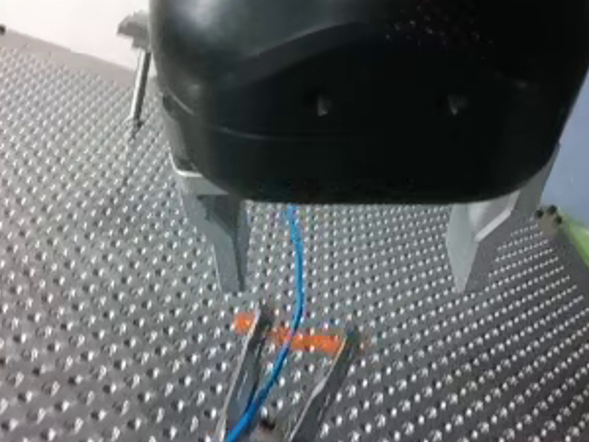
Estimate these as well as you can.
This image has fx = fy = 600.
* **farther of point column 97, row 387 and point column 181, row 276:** Point column 181, row 276.
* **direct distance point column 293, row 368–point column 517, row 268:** 35 centimeters.
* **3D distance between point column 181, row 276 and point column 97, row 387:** 13 centimeters.
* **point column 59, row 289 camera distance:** 40 centimeters.
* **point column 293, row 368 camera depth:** 40 centimeters.
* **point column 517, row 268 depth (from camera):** 65 centimeters.
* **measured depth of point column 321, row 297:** 48 centimeters.
